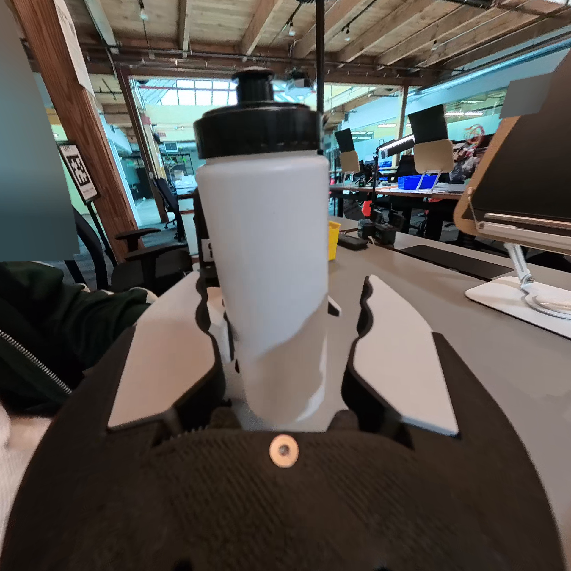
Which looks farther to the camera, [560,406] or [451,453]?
[560,406]

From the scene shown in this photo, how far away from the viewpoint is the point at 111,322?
334mm

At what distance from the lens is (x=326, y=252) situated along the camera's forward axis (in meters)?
0.141

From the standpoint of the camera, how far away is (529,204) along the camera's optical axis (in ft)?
1.169

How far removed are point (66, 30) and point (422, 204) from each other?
2.529 metres

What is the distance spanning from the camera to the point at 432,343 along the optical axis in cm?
8.3

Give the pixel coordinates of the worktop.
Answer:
(463, 355)

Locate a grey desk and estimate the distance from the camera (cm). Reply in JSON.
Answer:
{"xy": [432, 309], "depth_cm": 44.0}

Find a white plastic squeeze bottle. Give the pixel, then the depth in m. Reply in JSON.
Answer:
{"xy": [266, 247], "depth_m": 0.119}

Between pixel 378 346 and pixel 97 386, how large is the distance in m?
0.085

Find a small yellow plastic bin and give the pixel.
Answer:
[333, 239]

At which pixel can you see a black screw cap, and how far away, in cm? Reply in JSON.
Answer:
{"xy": [258, 129], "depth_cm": 9.8}

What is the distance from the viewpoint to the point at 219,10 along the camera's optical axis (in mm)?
3980

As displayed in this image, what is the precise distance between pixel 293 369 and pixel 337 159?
4.267 m

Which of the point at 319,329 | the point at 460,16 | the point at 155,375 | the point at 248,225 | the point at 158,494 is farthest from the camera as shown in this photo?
the point at 460,16

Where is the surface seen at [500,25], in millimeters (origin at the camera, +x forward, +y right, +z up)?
(4856, 4362, 5272)

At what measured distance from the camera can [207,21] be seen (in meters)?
4.227

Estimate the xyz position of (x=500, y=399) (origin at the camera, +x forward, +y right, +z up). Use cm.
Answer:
(27.0, 24.2, -12.9)

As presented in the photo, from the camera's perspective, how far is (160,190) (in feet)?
7.261

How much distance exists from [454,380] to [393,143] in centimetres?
255.0

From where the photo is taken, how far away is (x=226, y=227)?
118mm

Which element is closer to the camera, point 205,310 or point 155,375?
point 155,375
